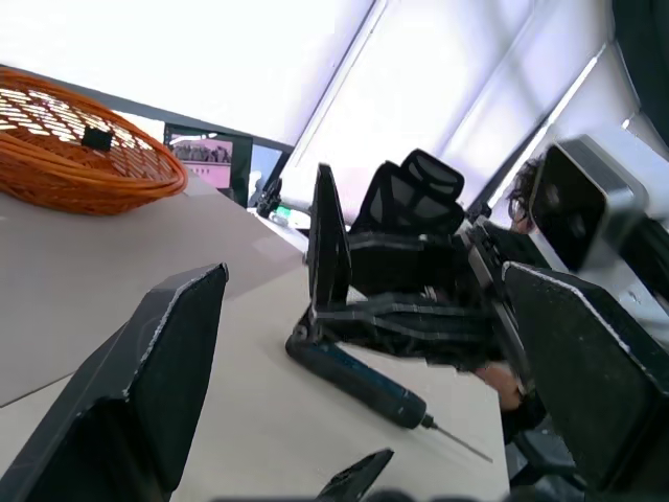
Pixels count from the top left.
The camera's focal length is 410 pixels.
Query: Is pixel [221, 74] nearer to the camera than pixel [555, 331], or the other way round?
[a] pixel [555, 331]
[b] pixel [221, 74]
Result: a
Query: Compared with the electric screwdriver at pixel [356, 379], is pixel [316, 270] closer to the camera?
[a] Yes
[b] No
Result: a
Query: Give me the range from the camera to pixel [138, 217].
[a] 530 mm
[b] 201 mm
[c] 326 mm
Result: a
